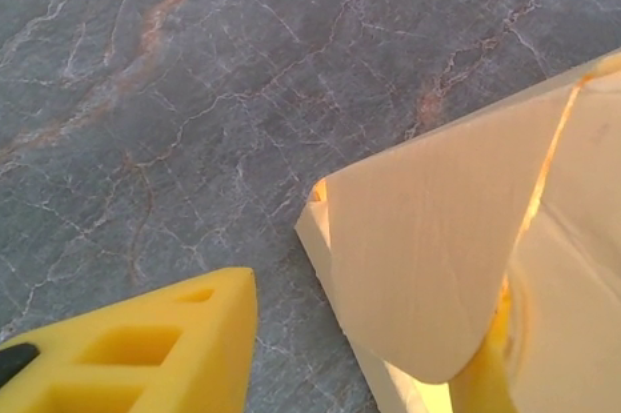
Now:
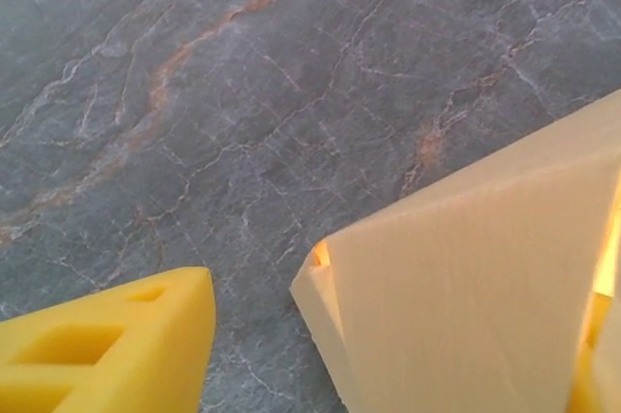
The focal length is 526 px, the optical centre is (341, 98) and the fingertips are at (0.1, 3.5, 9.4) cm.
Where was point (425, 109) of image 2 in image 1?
[426, 68]
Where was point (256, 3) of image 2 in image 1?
out of view
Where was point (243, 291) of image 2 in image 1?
[236, 242]
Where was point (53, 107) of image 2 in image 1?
[37, 44]
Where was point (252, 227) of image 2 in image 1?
[247, 178]
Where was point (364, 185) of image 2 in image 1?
[363, 141]
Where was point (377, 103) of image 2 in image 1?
[378, 59]
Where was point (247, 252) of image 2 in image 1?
[241, 203]
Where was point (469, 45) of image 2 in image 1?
[472, 7]
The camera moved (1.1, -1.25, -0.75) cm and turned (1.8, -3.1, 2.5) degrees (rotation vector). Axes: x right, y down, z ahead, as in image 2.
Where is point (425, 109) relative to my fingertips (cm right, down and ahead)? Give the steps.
Match in image 1: (426, 68)
Lens distortion: small
Corrected for the turn = (426, 68) rotated by (-1.8, 3.1, -2.5) degrees = (454, 80)
Disparity in x = 454 − 425 = 29 px
Pixels from centre = 454 − 341 = 113 px
Depth = (focal length × move right − pixels from centre × move ahead) / disparity = (526 × 1.1 − 113 × (-0.75)) / 29 = (578.6 − (-84.75)) / 29 = 663.35 / 29 = 22.9 cm
Right of the camera = (x − centre x) × depth / focal length = (425 − 341) × 22.9 / 526 = 3.7 cm
Down from the camera = (y − centre y) × depth / focal length = (109 − 98) × 22.9 / 526 = 0.5 cm
From the fingertips = (right, down, depth) − fingertips = (3.7, 0.5, 22.9) − (0.1, 3.5, 9.4) = (3.6, -3.0, 13.5) cm
Would the fingertips close on that exact spot? no
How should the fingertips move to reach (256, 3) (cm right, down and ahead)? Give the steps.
Match in image 1: out of view, so can't triangulate
Depth ≈ 23.7 cm
Right of the camera = (x − centre x) × depth / focal length = (256 − 341) × 23.7 / 526 = -3.8 cm
Down from the camera = (y − centre y) × depth / focal length = (3 − 98) × 23.7 / 526 = -4.3 cm
From the fingertips = (right, down, depth) − fingertips = (-3.8, -4.3, 23.7) − (0.1, 3.5, 9.4) = (-3.9, -7.8, 14.3) cm
Would the fingertips close on that exact spot? no
